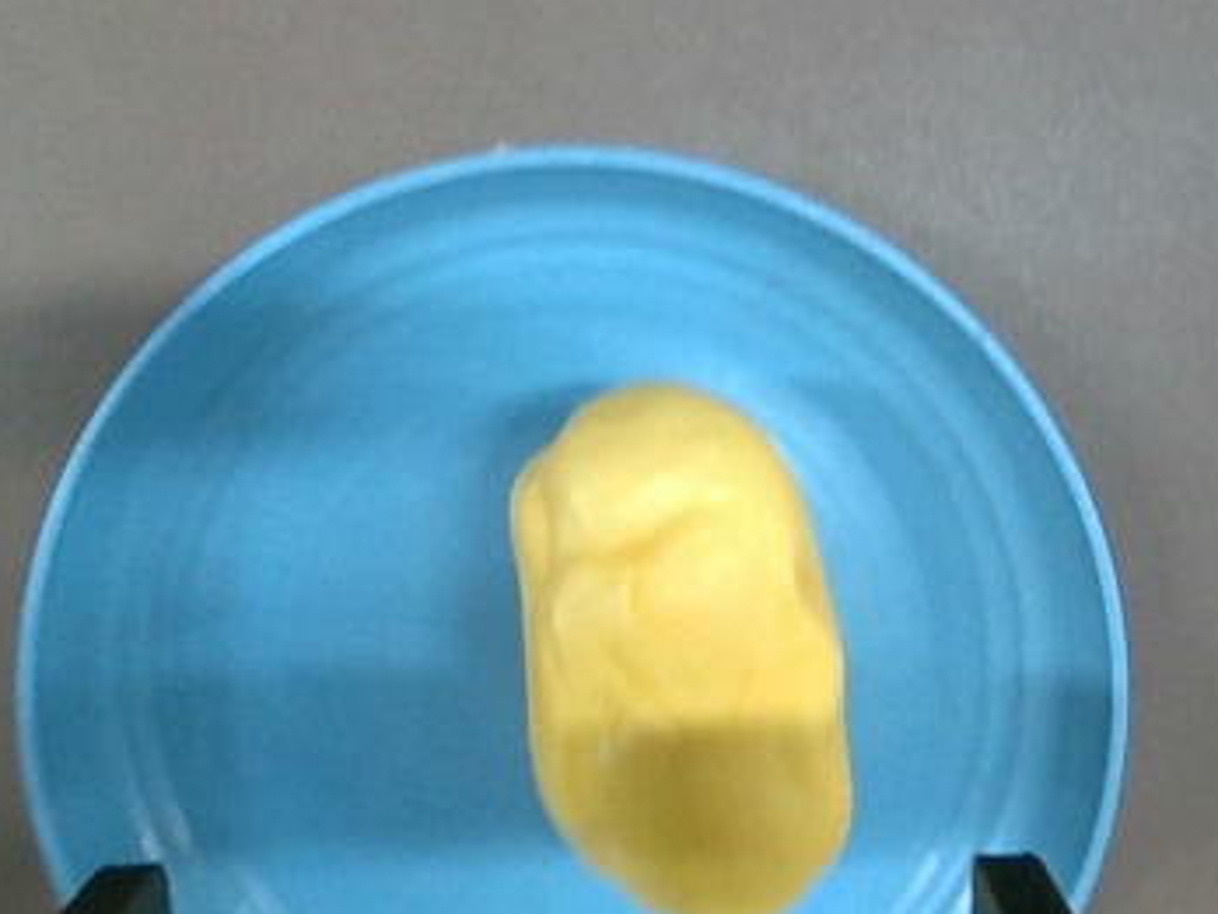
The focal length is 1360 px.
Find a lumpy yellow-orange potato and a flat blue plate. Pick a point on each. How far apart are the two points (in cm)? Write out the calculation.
Lumpy yellow-orange potato: pixel (684, 653), depth ≈ 21.1 cm
Flat blue plate: pixel (271, 600), depth ≈ 25.5 cm
Offset in the image plane ≈ 7.7 cm
Depth offset = 25.5 - 21.1 = 4.4 cm
Total distance = √(offset in the image plane² + depth offset²) = √(7.7² + 4.4²) = 8.9 cm
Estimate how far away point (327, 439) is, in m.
0.252
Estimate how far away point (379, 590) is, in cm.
25.5
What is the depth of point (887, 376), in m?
0.248
